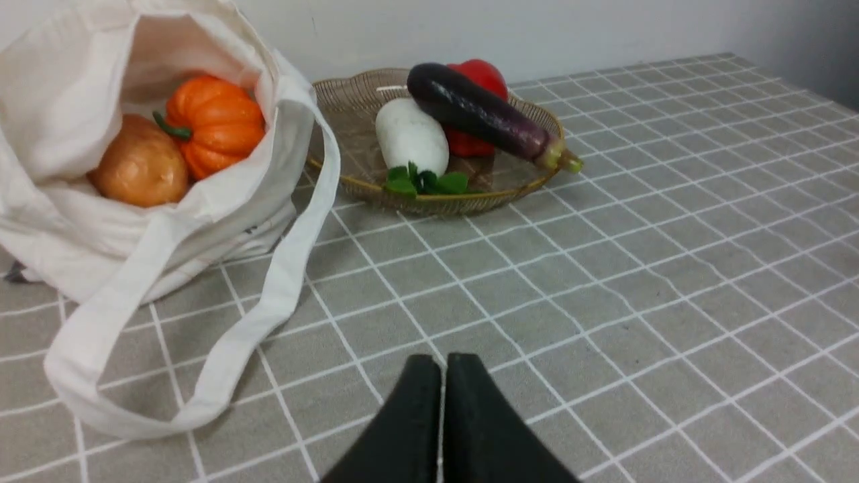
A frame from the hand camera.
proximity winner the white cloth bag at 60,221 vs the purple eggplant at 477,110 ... The white cloth bag.
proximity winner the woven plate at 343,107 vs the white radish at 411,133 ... The white radish.
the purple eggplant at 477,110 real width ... 37 millimeters.
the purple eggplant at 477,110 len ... 147 millimeters.
